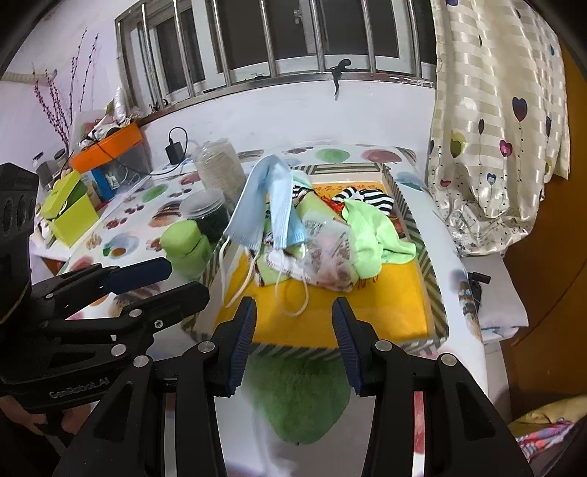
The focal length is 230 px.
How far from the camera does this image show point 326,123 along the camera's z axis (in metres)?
0.578

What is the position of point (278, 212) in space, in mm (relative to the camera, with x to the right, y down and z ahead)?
(-12, -30, 198)

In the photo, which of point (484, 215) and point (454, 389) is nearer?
point (454, 389)

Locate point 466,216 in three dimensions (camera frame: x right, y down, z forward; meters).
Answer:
(0.555, -0.095, 0.558)

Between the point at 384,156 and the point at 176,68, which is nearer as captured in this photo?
the point at 384,156

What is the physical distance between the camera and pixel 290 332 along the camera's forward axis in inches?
7.75

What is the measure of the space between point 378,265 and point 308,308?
79 millimetres

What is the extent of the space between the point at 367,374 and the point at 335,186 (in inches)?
13.95

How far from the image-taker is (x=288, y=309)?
0.215 metres

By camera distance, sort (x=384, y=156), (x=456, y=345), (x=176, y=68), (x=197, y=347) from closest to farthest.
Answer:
(x=197, y=347)
(x=456, y=345)
(x=384, y=156)
(x=176, y=68)

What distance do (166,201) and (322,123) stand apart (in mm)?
474

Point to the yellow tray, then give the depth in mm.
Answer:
[367,312], 198 mm

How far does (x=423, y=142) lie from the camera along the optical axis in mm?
552

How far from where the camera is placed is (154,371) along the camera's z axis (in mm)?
62

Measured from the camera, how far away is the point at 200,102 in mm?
574

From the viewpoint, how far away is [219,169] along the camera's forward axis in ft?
1.055

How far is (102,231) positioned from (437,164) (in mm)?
954

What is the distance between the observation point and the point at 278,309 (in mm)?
217
